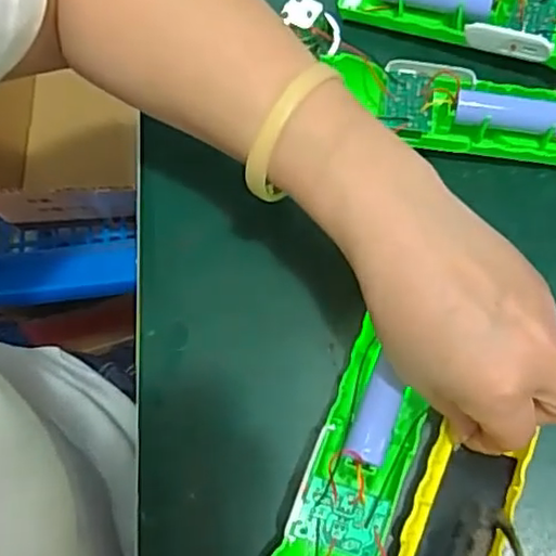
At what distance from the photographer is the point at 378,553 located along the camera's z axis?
0.941ft

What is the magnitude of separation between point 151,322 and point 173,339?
0.016 m

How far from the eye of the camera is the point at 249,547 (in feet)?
1.018

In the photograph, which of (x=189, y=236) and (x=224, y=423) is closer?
(x=224, y=423)

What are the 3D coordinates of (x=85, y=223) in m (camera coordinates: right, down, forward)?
(-0.159, -0.046, 0.602)

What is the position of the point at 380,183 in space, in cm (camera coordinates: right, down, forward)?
(4.0, -3.6, 25.6)

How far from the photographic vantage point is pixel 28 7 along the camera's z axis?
0.885 ft

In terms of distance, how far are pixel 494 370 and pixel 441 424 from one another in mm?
75

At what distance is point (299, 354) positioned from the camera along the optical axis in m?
0.343

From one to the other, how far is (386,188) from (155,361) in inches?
6.17

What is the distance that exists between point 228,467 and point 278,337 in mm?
67

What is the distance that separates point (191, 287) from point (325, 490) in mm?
127

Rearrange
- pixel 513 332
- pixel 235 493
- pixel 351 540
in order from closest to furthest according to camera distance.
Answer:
pixel 513 332, pixel 351 540, pixel 235 493

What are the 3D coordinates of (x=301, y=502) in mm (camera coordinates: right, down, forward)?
(11, 96, 296)

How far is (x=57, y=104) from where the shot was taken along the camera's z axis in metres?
0.598

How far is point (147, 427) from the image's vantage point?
1.112 ft

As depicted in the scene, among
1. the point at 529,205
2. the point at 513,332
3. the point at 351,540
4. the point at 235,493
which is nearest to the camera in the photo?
the point at 513,332

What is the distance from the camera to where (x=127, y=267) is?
584 mm

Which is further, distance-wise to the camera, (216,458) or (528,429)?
(216,458)

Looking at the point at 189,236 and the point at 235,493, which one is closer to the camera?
the point at 235,493

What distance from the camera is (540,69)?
36.9 centimetres

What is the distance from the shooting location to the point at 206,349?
349 millimetres

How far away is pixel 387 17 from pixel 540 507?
0.281m
